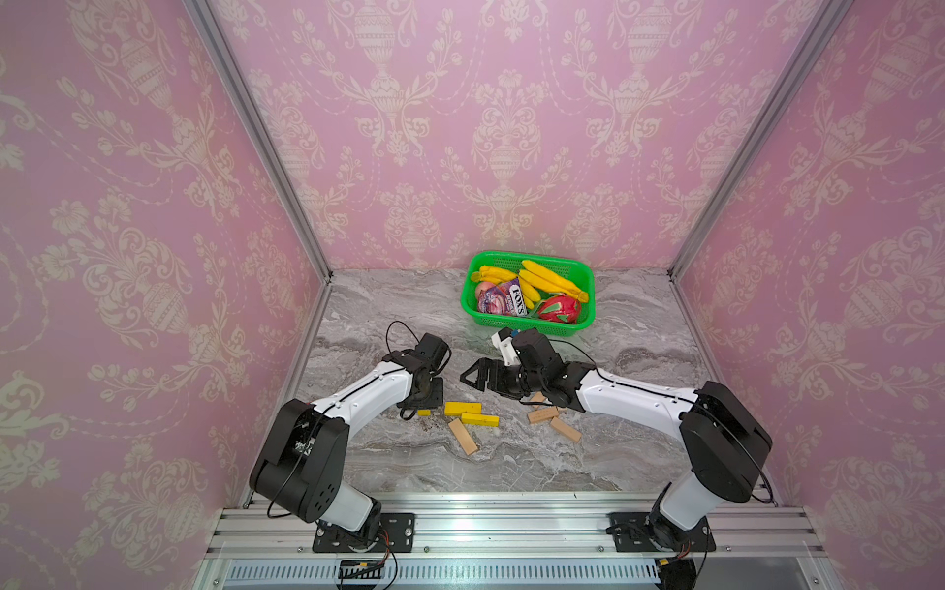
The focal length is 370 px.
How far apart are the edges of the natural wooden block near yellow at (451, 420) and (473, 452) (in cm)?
9.0
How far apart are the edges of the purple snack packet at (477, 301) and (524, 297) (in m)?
0.142
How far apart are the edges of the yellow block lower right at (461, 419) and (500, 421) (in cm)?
9.5
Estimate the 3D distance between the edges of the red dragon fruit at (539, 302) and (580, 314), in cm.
11.8
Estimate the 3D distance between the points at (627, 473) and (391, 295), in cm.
81.9
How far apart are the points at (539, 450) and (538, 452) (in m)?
0.005
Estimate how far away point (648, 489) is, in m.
0.809
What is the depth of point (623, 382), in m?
0.571
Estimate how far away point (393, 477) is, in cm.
82.8
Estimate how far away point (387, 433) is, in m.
0.891
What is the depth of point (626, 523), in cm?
76.0
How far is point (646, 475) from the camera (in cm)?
82.8
